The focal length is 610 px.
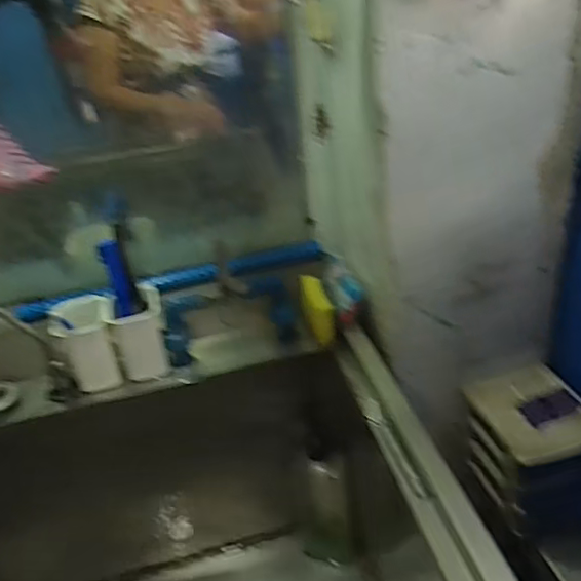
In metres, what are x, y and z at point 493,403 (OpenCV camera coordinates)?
(0.288, 0.161, 0.859)

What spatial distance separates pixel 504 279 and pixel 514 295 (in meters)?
0.040

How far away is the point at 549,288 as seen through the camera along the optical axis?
0.874m

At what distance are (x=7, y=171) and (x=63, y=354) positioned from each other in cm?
39.1

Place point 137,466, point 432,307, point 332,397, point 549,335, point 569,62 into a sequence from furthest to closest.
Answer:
point 137,466 > point 332,397 > point 549,335 > point 432,307 > point 569,62

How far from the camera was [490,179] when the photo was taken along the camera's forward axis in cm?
75.1

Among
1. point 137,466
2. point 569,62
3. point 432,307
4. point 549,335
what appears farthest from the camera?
point 137,466

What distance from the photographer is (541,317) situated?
0.911m

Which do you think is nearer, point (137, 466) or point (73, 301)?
point (73, 301)

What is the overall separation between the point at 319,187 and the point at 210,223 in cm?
19.1

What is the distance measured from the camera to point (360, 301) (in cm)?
92.3

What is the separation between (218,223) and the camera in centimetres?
101.3

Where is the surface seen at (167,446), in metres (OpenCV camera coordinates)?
(-0.255, 0.324, 1.259)

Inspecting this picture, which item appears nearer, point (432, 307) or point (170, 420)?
point (432, 307)

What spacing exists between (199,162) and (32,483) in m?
0.622

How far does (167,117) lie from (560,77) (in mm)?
1217

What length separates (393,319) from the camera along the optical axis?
0.858 metres

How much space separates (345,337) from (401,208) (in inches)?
9.76

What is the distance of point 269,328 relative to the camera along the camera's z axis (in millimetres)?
970

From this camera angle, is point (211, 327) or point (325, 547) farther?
point (325, 547)

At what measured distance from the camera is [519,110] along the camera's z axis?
2.360ft

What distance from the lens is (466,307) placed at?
0.846 metres

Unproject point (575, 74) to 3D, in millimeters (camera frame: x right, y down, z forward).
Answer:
(336, -255, 715)
